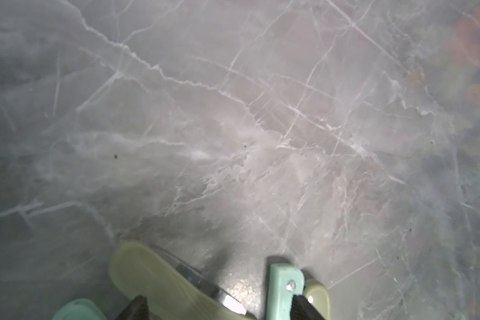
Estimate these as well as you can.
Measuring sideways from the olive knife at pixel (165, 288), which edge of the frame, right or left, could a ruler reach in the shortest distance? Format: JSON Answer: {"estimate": "left"}
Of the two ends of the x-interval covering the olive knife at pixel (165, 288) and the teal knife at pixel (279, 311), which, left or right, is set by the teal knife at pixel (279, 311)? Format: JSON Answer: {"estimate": "right"}
